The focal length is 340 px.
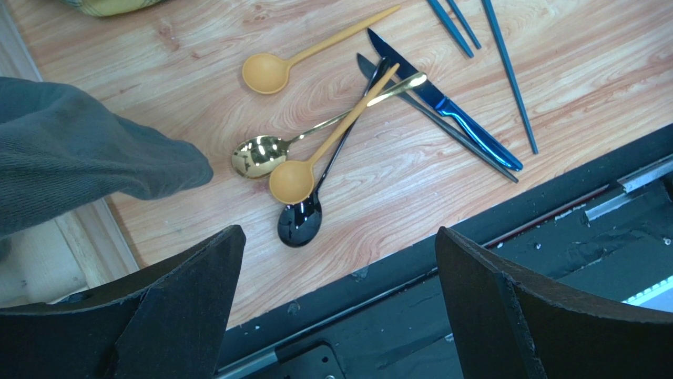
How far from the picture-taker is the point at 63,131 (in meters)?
0.15

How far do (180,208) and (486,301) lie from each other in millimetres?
305

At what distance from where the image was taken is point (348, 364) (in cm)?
34.3

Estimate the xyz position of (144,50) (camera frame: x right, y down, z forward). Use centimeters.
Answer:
(-18.9, -13.7, 32.6)

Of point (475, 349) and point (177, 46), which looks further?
point (177, 46)

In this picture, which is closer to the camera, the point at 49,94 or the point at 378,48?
the point at 49,94

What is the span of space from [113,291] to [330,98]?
0.966 feet

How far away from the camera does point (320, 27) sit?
0.34 meters

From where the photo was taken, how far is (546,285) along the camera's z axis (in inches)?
3.37

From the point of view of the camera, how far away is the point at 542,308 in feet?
0.23

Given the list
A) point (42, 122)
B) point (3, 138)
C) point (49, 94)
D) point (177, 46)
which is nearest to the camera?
point (3, 138)

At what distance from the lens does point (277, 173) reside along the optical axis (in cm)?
32.7

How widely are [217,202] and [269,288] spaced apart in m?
0.10

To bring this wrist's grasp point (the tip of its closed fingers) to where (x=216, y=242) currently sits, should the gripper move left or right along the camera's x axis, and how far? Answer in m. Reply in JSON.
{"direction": "left", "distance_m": 0.043}

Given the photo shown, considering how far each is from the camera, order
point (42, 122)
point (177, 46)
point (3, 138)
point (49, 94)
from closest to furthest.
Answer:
1. point (3, 138)
2. point (42, 122)
3. point (49, 94)
4. point (177, 46)

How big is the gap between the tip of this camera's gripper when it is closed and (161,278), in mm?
77

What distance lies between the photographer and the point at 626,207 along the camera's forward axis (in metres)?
0.38

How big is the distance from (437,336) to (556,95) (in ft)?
0.95

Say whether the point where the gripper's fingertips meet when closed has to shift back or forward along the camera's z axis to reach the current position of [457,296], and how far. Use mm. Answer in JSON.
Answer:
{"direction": "back", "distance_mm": 28}

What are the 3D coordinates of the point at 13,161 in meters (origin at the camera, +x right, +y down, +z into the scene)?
(-0.093, -0.009, 0.096)

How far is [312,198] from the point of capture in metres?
0.33

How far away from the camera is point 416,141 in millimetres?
354

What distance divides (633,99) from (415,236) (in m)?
0.29

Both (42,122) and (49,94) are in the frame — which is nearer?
(42,122)

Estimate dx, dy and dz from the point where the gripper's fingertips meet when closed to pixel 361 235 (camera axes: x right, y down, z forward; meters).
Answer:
(0.021, 0.024, 0.199)

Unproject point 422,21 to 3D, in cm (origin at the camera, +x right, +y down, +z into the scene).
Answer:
(8.5, -17.9, 35.5)

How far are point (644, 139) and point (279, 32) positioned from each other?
16.84 inches
